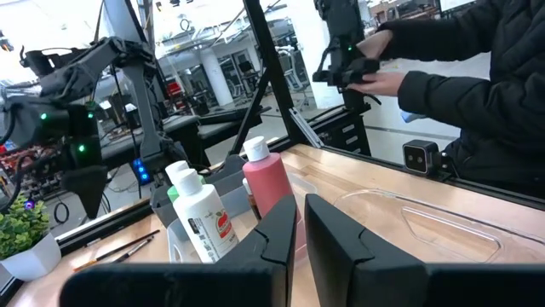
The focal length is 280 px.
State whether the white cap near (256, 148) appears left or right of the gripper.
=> Hmm, left.
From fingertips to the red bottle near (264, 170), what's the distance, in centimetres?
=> Distance is 24cm.
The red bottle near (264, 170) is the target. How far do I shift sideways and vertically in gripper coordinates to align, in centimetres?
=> The gripper should go 2cm to the left and 8cm down.
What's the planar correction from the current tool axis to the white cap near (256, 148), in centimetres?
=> The sideways and vertical offset from the gripper's axis to the white cap near (256, 148) is 3cm to the left and 6cm down.
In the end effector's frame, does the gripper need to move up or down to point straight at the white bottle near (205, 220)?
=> You'd move down.
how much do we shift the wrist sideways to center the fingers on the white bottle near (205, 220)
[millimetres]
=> Best guess: 92mm to the left.
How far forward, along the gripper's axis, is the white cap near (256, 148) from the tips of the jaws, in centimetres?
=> 24cm or so.
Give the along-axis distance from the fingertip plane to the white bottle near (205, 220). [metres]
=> About 0.18m, forward only.
